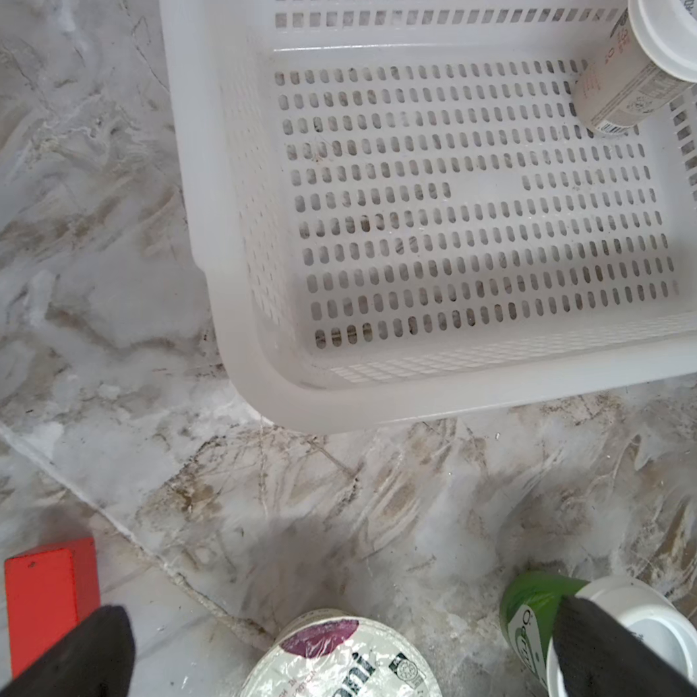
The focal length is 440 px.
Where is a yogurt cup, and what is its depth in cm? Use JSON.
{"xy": [340, 691], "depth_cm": 18.6}
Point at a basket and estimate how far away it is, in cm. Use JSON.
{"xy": [446, 254], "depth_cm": 27.2}
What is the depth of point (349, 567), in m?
0.245
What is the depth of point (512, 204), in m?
0.284
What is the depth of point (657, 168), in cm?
30.3
